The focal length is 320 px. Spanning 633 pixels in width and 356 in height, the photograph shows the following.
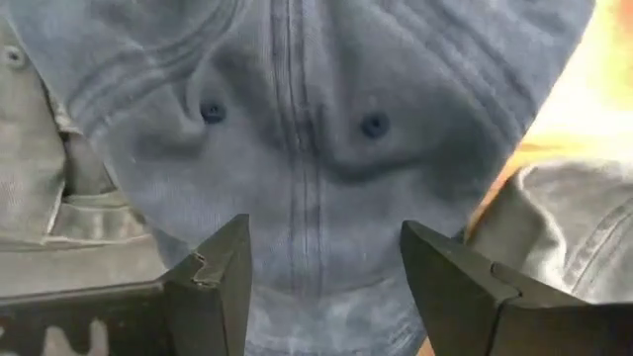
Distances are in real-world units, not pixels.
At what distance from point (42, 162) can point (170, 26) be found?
0.283 ft

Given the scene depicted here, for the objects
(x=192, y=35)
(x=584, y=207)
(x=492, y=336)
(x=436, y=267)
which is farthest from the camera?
(x=584, y=207)

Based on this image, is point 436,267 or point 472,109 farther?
point 472,109

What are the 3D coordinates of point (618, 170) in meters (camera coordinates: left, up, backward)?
(-0.148, 0.005, -0.157)

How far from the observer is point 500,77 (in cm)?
12.4

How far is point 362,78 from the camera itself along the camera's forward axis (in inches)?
4.85

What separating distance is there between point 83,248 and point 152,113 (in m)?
0.086

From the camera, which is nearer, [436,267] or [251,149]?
[436,267]

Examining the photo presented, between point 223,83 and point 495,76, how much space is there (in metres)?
0.106

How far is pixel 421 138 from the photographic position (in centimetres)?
13.1

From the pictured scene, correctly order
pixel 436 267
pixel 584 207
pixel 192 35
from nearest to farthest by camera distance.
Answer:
pixel 436 267 < pixel 192 35 < pixel 584 207

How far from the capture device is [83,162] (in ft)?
0.476

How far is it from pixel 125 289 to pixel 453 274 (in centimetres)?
6.7

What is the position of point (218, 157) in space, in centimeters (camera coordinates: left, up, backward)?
(4.2, 1.0, -13.5)

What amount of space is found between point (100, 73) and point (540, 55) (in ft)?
0.562

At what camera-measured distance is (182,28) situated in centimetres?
12.1

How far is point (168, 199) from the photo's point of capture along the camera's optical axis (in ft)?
0.443

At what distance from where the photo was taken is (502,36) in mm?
123

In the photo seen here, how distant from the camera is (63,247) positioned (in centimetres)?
15.6

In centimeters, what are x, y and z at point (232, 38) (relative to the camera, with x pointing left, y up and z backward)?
(3.2, 5.3, -11.9)

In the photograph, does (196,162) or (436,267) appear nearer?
(436,267)

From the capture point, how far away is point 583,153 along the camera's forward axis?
0.166 meters

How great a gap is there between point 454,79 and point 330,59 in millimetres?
48
